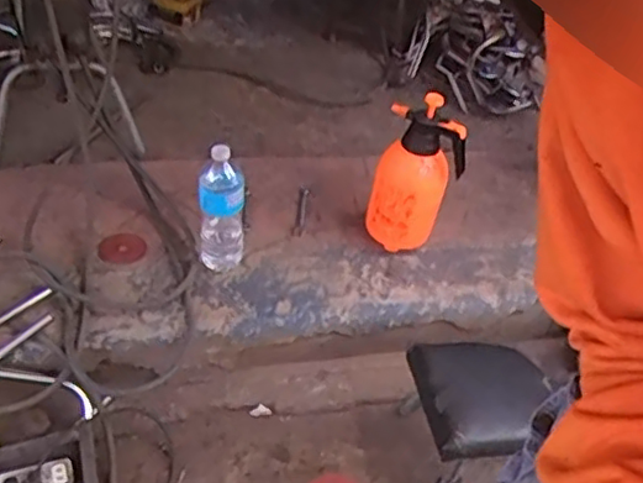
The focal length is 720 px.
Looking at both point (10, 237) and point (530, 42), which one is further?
point (530, 42)

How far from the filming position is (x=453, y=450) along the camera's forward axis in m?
1.019

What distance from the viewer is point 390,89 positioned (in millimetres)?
1915

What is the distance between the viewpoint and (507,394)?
1.109 m

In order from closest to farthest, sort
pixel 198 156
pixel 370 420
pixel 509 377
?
1. pixel 509 377
2. pixel 370 420
3. pixel 198 156

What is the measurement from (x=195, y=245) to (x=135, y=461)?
402 millimetres

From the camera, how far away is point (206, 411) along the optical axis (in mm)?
1243

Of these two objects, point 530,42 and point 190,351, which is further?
point 530,42

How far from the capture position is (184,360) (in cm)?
119.6

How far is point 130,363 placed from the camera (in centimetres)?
119.8

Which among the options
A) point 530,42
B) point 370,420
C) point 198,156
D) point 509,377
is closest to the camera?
point 509,377

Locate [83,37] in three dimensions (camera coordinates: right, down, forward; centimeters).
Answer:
(-46.5, -39.7, 139.6)

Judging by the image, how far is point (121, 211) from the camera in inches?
55.31

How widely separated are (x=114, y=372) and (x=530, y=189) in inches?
38.15

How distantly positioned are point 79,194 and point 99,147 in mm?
146

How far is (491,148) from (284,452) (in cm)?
98.4

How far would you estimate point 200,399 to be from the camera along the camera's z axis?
124.7cm

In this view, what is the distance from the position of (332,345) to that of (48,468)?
50.5cm

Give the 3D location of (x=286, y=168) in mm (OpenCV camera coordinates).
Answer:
(-76, -159, 1571)

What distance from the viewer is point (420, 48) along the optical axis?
194.4 centimetres

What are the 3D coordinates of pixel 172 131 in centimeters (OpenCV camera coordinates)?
(-35.0, -25.8, 168.1)

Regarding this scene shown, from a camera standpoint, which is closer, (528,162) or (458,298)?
(458,298)

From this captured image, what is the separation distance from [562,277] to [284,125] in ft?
4.791
